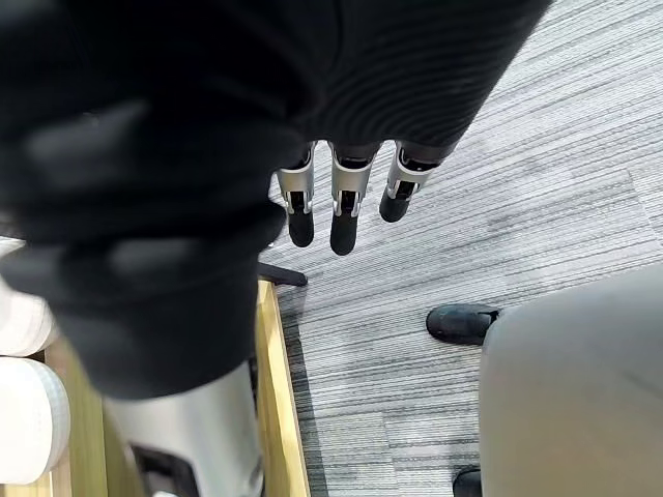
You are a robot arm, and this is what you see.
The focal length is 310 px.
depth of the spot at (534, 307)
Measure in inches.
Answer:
6.3in
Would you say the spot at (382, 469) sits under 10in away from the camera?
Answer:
No
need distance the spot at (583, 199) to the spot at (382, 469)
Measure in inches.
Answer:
22.0in
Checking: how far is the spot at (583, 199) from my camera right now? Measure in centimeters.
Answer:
48.4cm
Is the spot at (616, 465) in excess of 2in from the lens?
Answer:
Yes
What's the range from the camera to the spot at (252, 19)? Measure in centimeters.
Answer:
4.0cm
